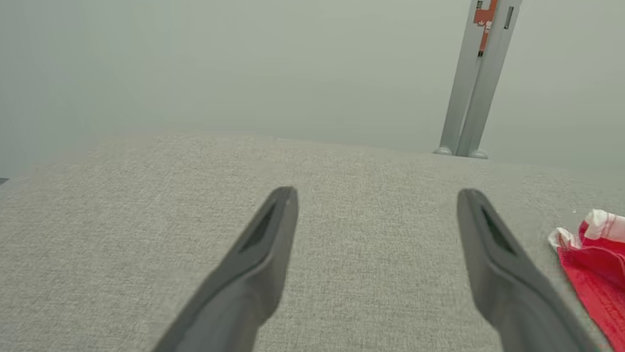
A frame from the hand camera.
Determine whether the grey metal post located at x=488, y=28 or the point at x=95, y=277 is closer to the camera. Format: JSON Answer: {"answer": "point at x=95, y=277"}
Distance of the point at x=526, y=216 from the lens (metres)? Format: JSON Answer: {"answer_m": 0.320}
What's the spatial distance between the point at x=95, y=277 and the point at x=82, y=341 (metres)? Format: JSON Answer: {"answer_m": 0.048}
